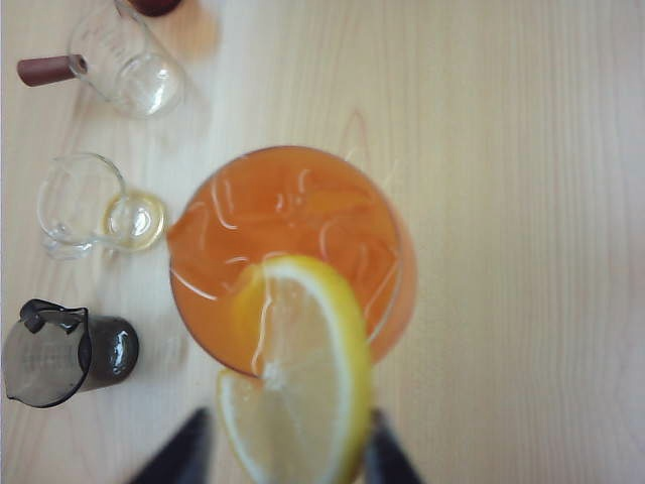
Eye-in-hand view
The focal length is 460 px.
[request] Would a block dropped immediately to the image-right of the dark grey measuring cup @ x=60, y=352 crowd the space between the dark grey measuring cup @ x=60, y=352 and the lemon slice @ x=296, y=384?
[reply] yes
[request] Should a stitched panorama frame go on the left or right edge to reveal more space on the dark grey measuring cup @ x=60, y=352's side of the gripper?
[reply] left
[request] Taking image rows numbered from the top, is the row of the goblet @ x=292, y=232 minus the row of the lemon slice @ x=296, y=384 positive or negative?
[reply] negative
